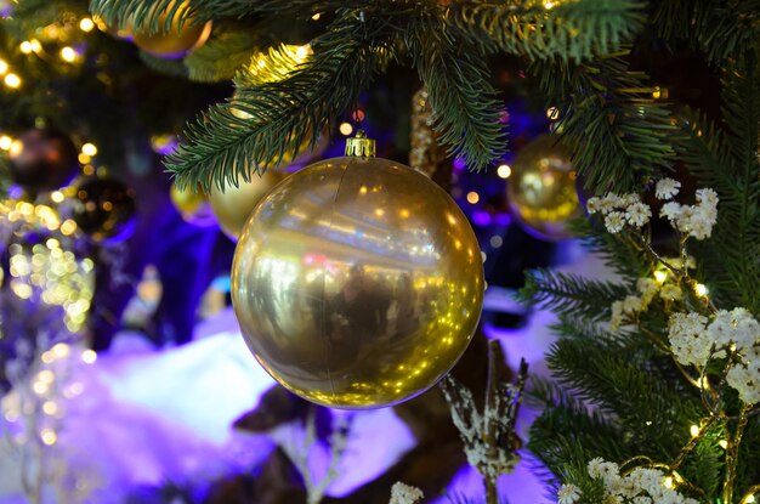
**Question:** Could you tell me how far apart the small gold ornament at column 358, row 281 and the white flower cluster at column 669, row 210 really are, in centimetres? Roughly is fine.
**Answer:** 17cm

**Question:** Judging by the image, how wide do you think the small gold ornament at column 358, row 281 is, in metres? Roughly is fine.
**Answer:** 0.12m

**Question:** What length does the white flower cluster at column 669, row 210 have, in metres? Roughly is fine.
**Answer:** 0.07m

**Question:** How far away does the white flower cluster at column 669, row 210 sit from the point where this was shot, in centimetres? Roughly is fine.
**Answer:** 53cm

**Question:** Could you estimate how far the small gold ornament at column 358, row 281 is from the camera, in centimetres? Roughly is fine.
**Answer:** 49cm

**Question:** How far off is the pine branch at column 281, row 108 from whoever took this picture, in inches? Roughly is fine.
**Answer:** 20in

